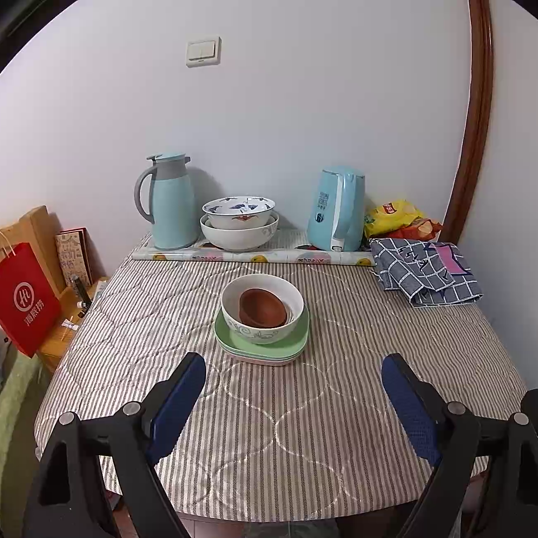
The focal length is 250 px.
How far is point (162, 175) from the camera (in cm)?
50.0
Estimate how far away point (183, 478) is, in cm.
22.0
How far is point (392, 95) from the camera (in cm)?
51.2
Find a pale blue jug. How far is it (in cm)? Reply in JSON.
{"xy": [172, 203], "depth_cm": 53.9}
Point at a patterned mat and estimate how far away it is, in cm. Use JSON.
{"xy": [257, 257], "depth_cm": 57.1}
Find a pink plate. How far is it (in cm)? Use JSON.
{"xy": [257, 361], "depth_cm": 36.0}
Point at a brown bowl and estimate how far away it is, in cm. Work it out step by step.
Location: (263, 306)
Edge pixels: (238, 308), (289, 308)
Apparent size = 289 − 238 = 51 px
Actual size ≈ 7.8 cm
Depth = focal length × actual size ÷ apparent size = 250 × 7.8 ÷ 51 = 38.2 cm
